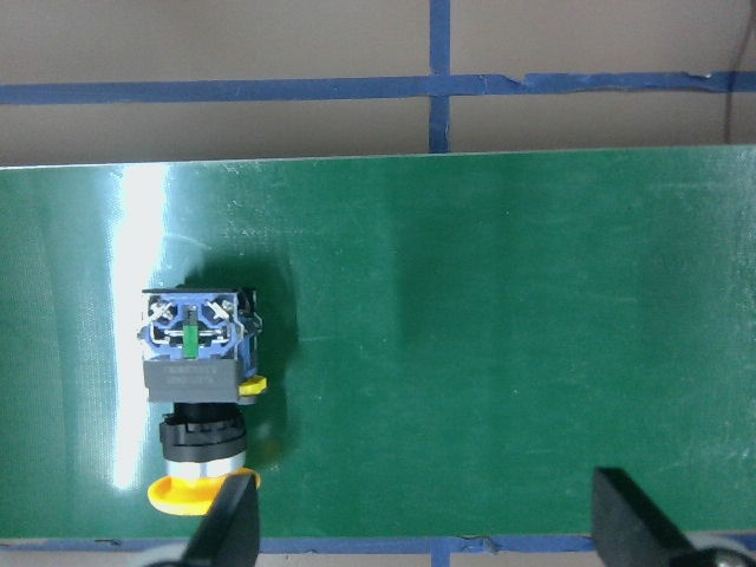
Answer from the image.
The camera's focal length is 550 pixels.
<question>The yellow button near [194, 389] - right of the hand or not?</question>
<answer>nope</answer>
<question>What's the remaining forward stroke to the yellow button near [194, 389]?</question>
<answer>3.8 cm</answer>
